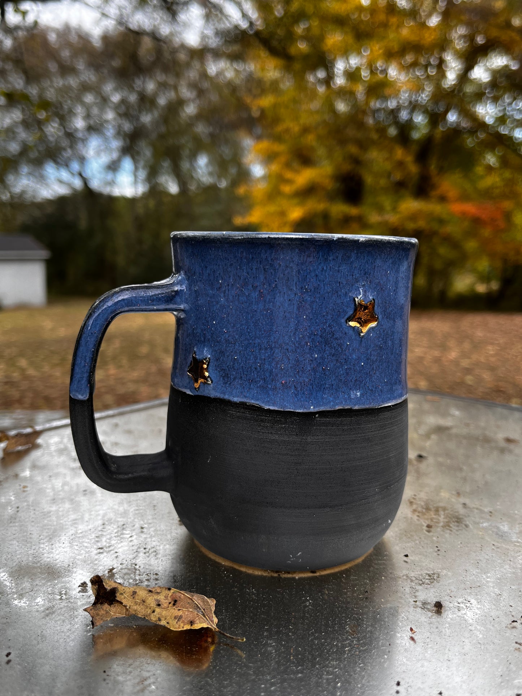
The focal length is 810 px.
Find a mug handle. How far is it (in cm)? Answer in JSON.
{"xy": [83, 388], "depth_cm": 28.0}
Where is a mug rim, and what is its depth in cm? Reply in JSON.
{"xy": [298, 237], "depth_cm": 26.6}
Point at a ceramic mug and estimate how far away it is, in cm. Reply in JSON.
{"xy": [271, 393], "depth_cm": 27.4}
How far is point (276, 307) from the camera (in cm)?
27.2
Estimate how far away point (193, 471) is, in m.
0.29
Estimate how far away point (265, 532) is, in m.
0.28
